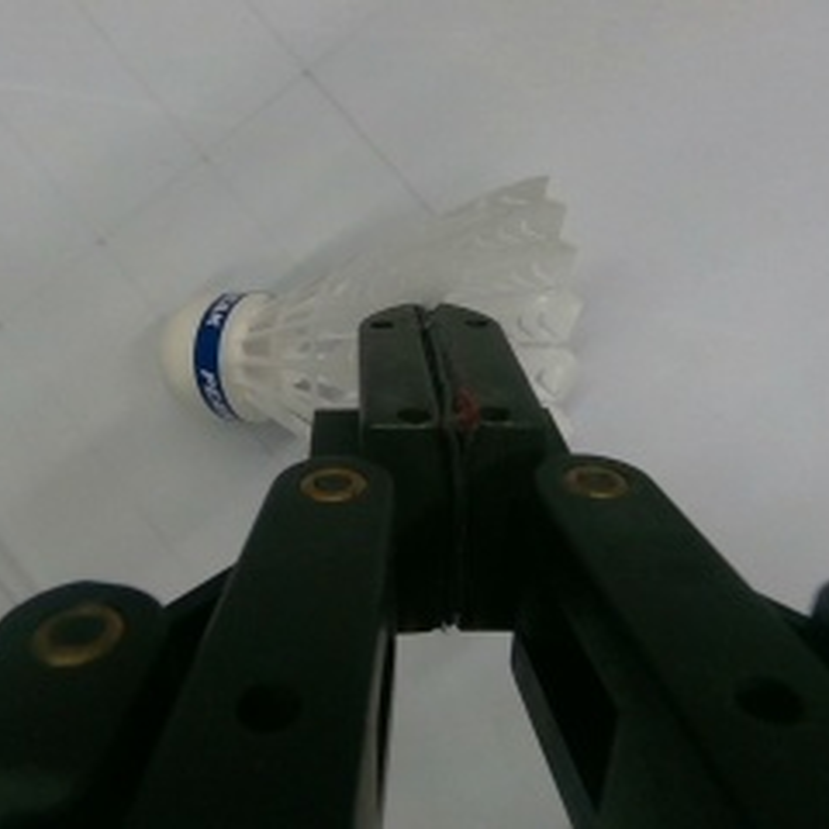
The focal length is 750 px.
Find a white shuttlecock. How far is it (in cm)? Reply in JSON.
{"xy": [257, 357], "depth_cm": 15.0}
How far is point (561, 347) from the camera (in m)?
0.15
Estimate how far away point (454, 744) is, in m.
0.16
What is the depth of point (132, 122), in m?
0.17
